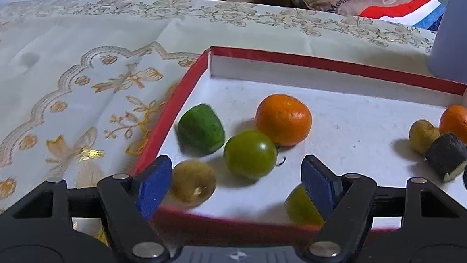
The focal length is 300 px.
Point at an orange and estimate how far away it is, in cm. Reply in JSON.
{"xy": [283, 117], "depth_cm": 22.2}
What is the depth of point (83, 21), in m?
0.444
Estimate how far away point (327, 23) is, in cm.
52.0
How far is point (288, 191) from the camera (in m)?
0.197
